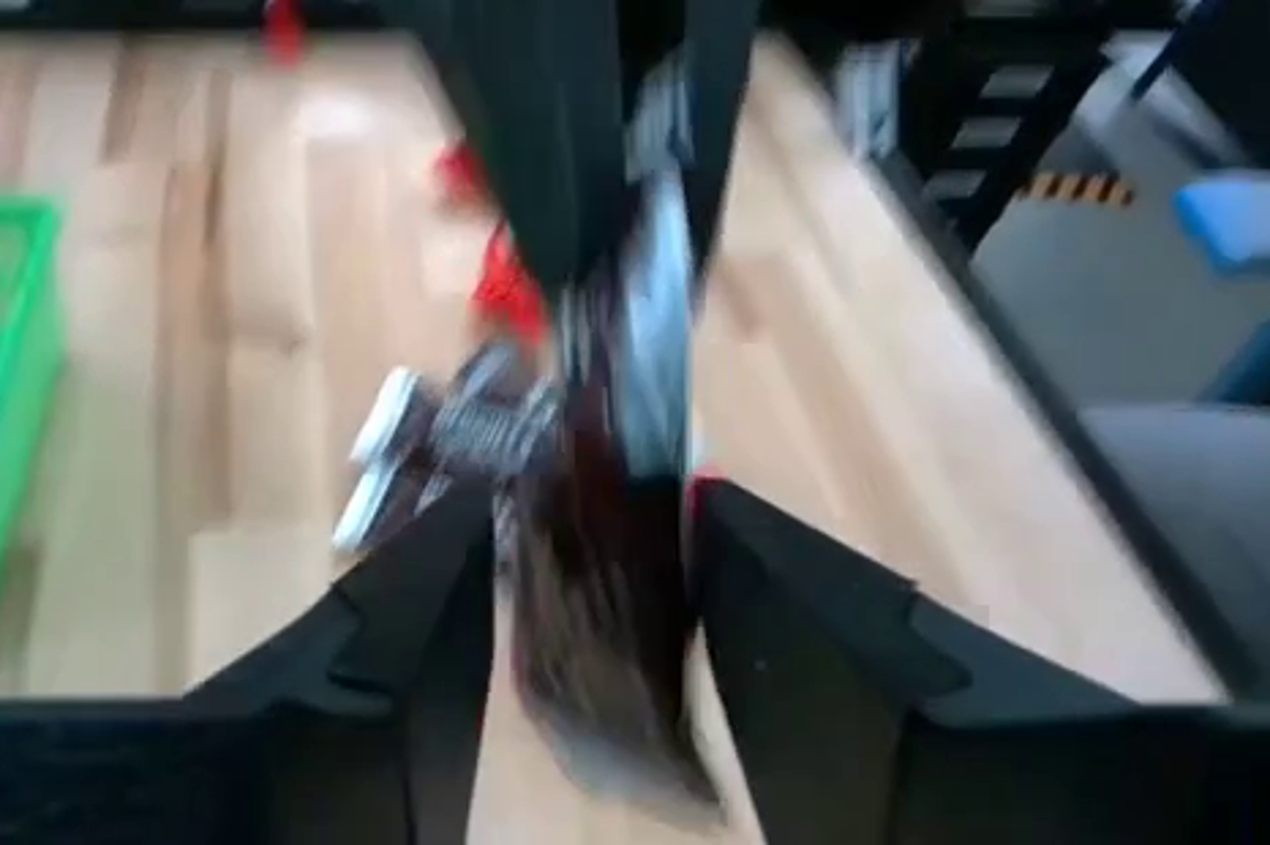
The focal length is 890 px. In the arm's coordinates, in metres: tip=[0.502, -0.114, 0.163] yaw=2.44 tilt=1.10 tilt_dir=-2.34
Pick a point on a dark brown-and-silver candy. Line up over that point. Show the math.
Dark brown-and-silver candy: at (598, 579)
Spot straight below the gripper: (599, 516)
Error right in the picture ≈ 0.001 m
Error up in the picture ≈ -0.007 m
Picture right, in the arm's axes = (cos(yaw), sin(yaw)) = (cos(2.44), sin(2.44)) = (-0.764, 0.645)
Picture up, in the arm's axes = (-sin(yaw), cos(yaw)) = (-0.645, -0.764)
Move = error right × picture right + error up × picture up = 0.001 × (-0.764, 0.645) + (-0.007) × (-0.645, -0.764) = (0.004, 0.006) m
New position = tip + move = (0.502, -0.114) + (0.004, 0.006) = (0.506, -0.108) m
Length of the move = √(0.004² + 0.006²) = 0.007 m
Lined up before moving (within 0.02 m)? 0.007 < 0.02, so yes
